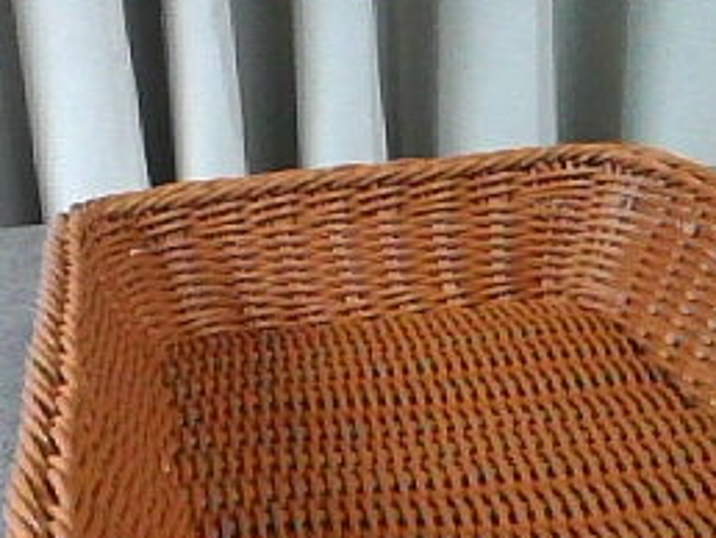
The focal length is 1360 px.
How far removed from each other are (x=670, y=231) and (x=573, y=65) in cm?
29.1

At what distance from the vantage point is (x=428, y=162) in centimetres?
55.3

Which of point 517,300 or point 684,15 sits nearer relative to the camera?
point 517,300

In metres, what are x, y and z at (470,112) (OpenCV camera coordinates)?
(0.062, -0.087, 0.779)

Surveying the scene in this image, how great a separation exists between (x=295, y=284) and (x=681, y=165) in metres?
0.151

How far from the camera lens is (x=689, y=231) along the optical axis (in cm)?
49.7

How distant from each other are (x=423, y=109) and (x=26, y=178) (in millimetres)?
233

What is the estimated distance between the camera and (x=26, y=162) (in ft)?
2.576

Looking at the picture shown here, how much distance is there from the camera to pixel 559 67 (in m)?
0.775

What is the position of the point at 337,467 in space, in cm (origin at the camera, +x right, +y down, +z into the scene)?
(-0.6, 6.1, 41.4)

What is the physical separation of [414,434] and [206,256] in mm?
136

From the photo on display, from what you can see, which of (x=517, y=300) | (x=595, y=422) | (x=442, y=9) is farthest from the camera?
(x=442, y=9)

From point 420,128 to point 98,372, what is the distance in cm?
43.0

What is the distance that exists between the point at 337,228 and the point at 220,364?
7.9 cm

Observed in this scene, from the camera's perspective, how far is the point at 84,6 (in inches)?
29.01

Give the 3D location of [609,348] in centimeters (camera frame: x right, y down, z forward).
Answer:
(8.8, 2.8, 49.3)

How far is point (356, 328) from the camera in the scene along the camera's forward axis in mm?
526

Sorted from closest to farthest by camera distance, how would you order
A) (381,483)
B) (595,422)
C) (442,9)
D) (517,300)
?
1. (381,483)
2. (595,422)
3. (517,300)
4. (442,9)

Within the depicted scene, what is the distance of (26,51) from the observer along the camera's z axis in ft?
2.474

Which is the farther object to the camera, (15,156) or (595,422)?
(15,156)

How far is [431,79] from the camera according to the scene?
0.780 meters

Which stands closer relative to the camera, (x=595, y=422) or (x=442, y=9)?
(x=595, y=422)

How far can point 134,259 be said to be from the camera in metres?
0.524
